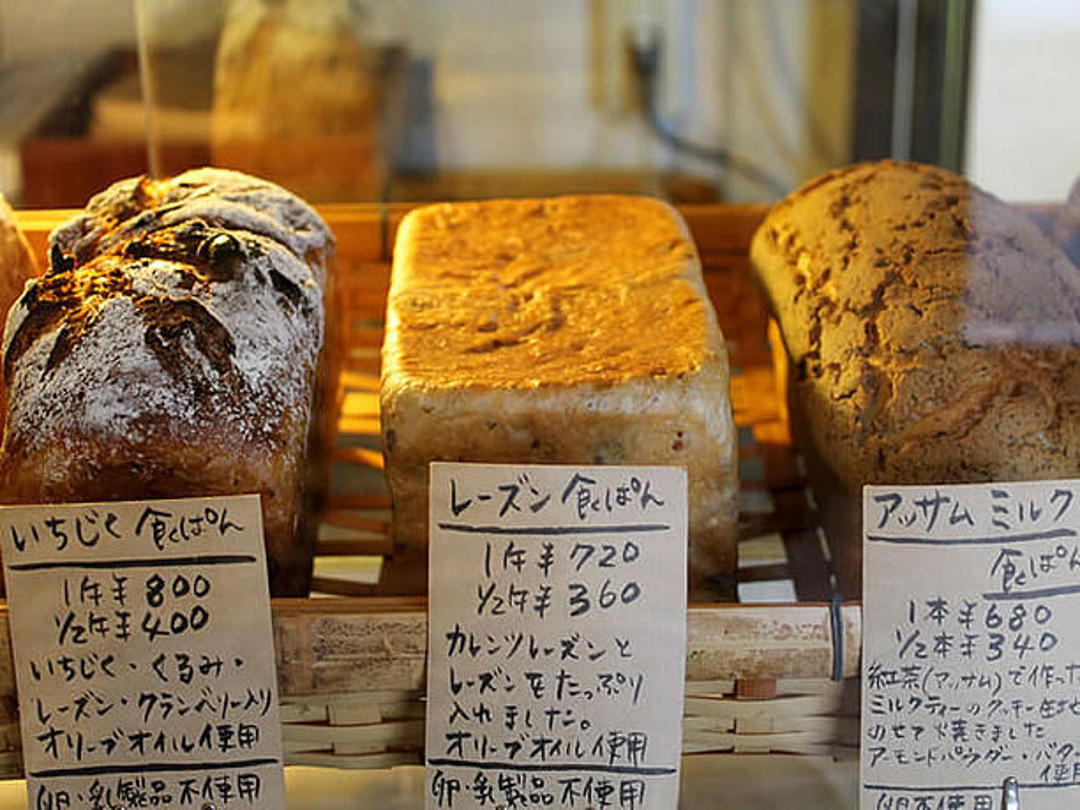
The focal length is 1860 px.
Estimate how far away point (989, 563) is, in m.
0.533
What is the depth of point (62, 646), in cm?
53.1
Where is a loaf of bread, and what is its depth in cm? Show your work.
Pixel: (555, 355)
Edges: (389, 302), (731, 415)
Size in pixels = √((731 − 389)² + (415 − 302)²) = 360 px
True size ≈ 11.5 cm
Distance from the camera = focal length × true size / size in pixels = 1860 × 11.5 / 360 = 59.4 cm
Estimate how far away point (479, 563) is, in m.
0.533
